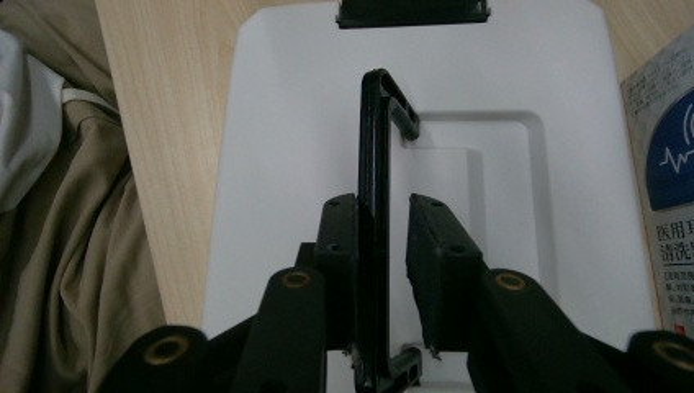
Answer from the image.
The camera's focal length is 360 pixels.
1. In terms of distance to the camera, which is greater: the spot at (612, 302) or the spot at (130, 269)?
spot at (130, 269)
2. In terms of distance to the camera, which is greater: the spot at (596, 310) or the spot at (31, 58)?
spot at (31, 58)
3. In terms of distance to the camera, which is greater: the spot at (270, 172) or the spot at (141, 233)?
spot at (141, 233)
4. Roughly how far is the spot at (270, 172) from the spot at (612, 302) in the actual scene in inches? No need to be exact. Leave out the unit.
6
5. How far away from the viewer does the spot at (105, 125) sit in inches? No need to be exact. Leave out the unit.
11
